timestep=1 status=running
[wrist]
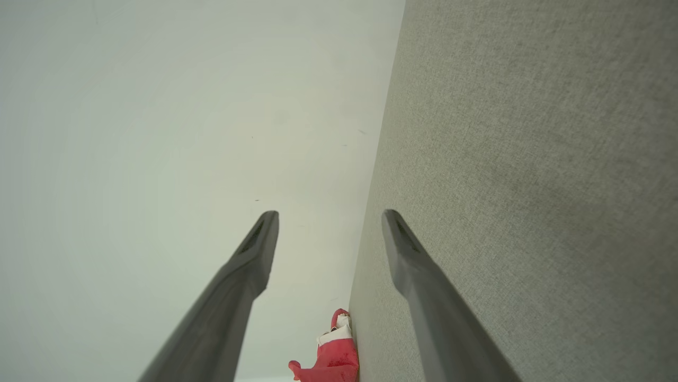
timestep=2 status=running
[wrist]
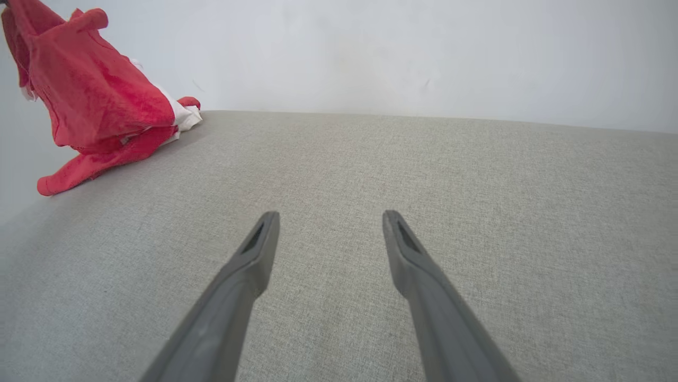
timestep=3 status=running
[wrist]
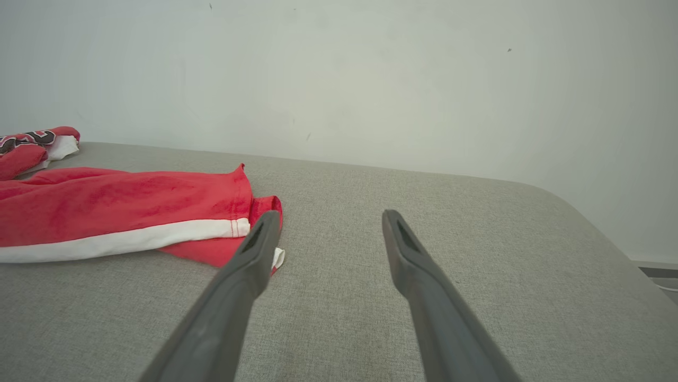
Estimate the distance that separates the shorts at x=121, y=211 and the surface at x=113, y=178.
4.1 centimeters
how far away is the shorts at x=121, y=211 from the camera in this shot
24.0 centimeters
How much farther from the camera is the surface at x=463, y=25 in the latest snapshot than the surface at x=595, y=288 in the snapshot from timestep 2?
29.1 centimeters
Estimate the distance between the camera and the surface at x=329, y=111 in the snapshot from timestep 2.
58.0 centimeters
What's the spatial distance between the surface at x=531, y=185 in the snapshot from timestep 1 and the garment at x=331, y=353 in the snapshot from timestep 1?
51.0 centimeters
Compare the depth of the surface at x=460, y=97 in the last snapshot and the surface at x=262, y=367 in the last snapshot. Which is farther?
the surface at x=460, y=97 in the last snapshot
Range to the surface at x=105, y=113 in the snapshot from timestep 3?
59.7 centimeters
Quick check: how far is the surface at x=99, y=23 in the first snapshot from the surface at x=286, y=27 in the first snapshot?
33.1 centimeters
